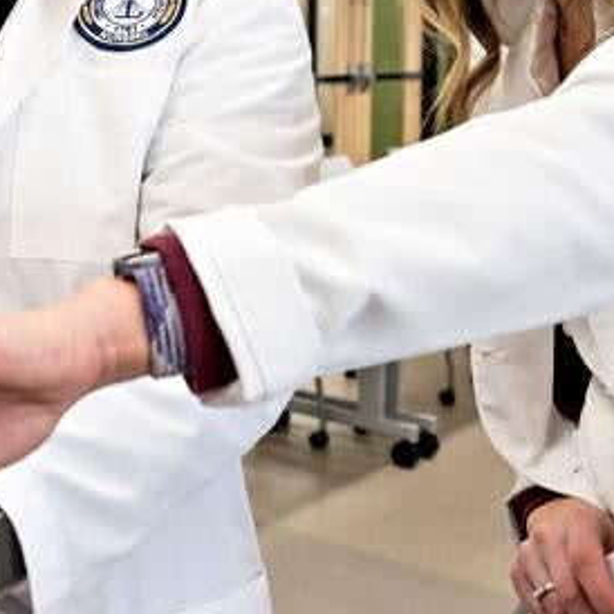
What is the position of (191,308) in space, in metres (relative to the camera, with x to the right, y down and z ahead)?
(-0.06, 0.00, 0.60)

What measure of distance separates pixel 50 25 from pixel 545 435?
63cm

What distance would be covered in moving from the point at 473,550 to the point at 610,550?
252cm

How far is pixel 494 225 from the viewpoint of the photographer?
0.62 meters

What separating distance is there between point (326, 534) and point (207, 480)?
2.79m

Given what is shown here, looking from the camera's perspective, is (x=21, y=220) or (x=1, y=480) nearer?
(x=1, y=480)

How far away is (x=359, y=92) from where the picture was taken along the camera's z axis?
6.50 metres

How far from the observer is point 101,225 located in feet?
3.27

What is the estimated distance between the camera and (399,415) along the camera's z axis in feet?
14.5

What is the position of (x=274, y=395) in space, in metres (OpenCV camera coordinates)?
(-0.02, 0.04, 0.62)

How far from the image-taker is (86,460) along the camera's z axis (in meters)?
0.84

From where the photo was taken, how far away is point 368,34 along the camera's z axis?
652 cm

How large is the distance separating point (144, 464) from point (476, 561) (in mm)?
2771

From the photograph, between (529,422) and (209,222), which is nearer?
(209,222)

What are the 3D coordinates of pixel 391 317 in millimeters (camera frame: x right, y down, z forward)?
(42, 4, 615)

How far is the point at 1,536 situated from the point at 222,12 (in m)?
0.50

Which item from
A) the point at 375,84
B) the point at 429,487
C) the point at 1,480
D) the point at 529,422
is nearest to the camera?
the point at 1,480

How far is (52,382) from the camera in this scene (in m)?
0.60

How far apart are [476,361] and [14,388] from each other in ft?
2.63

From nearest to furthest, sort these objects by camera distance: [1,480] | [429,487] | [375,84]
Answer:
[1,480] < [429,487] < [375,84]

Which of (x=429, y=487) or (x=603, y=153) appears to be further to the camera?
(x=429, y=487)

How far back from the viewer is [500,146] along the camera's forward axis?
0.65m

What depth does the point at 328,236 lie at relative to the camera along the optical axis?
61 cm
